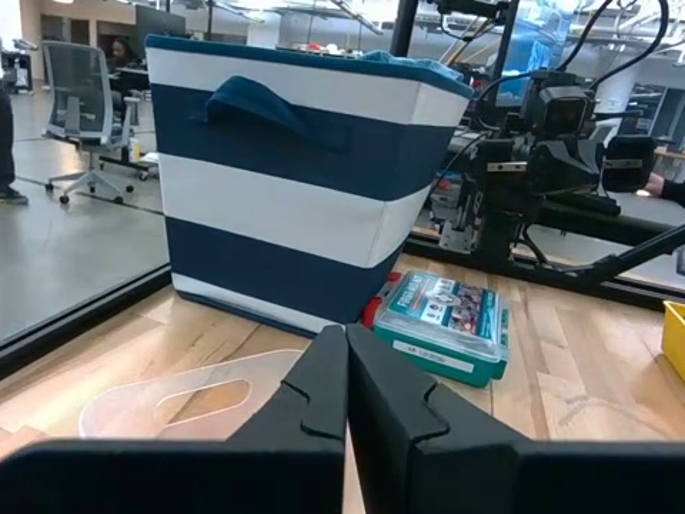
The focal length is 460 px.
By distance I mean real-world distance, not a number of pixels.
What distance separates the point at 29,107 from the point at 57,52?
8.398ft

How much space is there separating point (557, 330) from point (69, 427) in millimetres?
525

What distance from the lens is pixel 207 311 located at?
0.479 meters

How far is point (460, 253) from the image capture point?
75.1cm

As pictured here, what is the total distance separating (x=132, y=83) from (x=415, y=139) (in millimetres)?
4584

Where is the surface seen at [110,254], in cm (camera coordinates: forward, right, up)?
(269.1, -141.0, 1.3)

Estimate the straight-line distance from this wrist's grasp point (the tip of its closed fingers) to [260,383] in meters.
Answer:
0.288

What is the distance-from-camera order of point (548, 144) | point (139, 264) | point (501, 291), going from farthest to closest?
point (139, 264), point (501, 291), point (548, 144)

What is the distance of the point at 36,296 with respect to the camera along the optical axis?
2.131 meters

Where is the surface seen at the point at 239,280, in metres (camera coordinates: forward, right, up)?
(0.466, -0.107, -0.024)

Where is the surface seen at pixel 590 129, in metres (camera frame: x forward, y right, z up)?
(0.538, 0.274, 0.142)

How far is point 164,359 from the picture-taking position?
0.386 metres

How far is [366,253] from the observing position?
417mm

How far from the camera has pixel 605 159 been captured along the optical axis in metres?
0.554

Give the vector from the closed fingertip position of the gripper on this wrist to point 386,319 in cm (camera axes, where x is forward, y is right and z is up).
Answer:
(33.2, 3.9, -3.9)

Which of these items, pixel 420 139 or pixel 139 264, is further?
pixel 139 264

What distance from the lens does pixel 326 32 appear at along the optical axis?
4.292m

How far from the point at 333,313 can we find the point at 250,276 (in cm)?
9.1

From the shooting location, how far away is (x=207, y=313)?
47.6 cm

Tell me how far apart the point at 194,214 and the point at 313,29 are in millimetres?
4379

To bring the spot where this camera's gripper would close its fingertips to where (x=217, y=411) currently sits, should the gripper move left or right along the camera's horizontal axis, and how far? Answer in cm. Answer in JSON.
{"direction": "left", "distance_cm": 9.5}

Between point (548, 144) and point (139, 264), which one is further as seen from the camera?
point (139, 264)

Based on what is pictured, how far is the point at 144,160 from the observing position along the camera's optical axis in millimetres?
4462

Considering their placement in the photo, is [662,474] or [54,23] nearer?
[662,474]

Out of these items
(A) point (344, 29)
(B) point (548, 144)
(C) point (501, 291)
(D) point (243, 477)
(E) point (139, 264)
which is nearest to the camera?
(D) point (243, 477)

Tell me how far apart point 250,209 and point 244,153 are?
5.2 cm

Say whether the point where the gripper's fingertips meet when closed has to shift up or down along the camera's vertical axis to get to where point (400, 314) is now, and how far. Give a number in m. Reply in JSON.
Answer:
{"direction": "down", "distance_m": 0.035}
